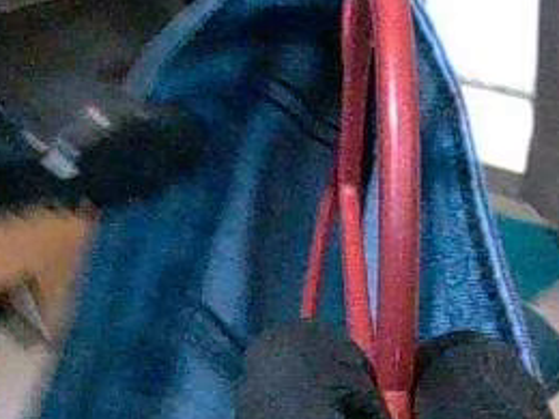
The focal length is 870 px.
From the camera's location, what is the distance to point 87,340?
9.39 inches

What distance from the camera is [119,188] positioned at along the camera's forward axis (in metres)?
0.23

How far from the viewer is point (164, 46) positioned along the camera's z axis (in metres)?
0.23

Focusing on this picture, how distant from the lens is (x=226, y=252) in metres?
0.25

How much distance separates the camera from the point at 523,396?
7.8cm

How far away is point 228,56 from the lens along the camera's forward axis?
0.767 feet

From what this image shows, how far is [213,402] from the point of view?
9.80 inches

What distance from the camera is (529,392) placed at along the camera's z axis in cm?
8.0

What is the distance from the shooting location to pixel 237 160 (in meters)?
0.24
